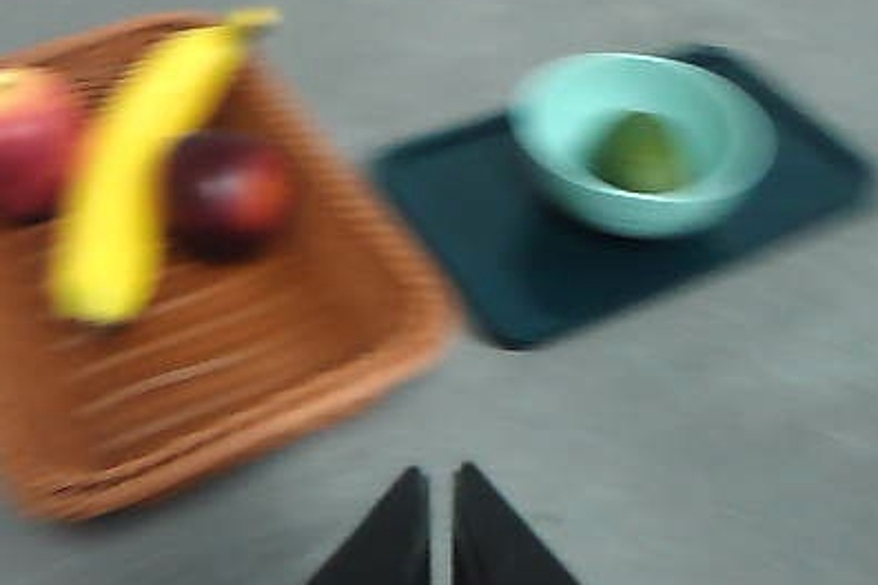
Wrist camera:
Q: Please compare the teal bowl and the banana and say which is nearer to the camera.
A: the banana
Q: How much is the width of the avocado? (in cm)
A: 4.5 cm
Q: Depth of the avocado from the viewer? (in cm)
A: 52.6 cm
